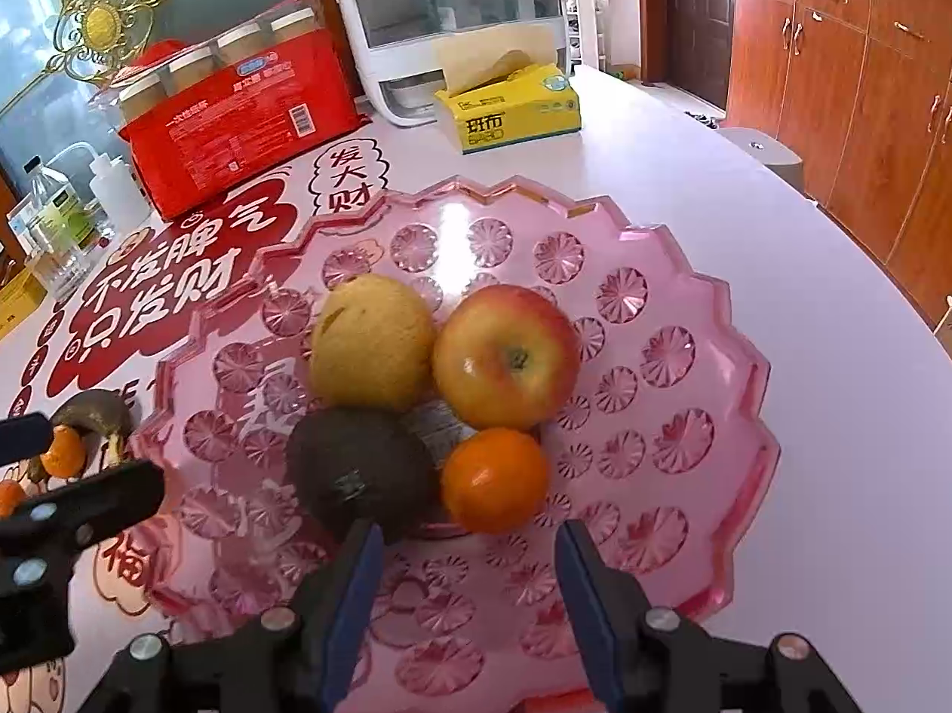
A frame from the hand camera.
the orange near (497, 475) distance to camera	170 mm.
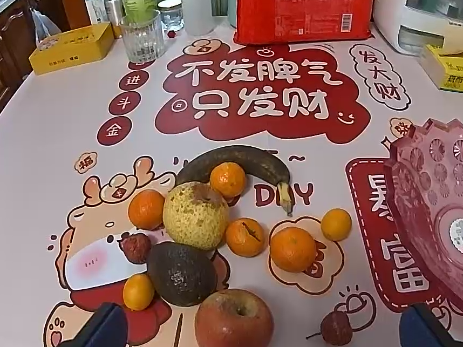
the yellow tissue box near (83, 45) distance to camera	548 mm.
